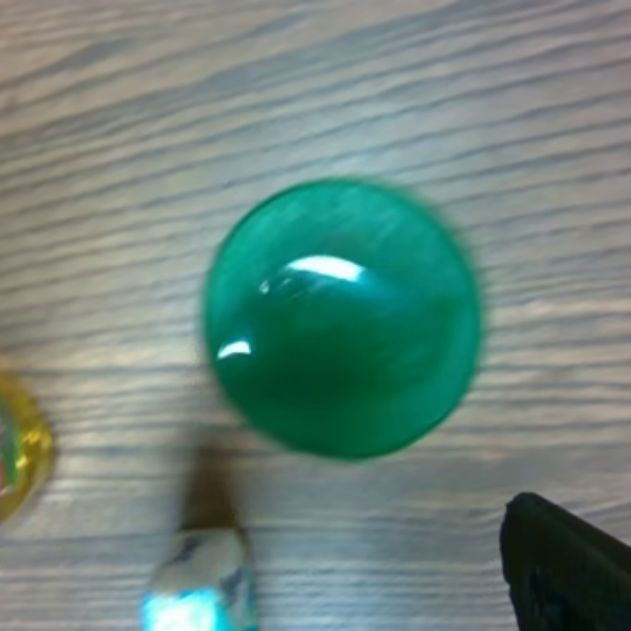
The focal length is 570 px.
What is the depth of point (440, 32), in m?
0.211
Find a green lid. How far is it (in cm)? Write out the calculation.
Location: (323, 286)
Edge pixels: (341, 181), (341, 458)
Span in the image = 458 - 181 = 277 px
Physical span ≈ 6.4 cm
Depth = focal length · physical span / span in the image = 570 · 6.4 / 277 = 13.2 cm
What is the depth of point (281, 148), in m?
0.216
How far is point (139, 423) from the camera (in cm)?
21.9
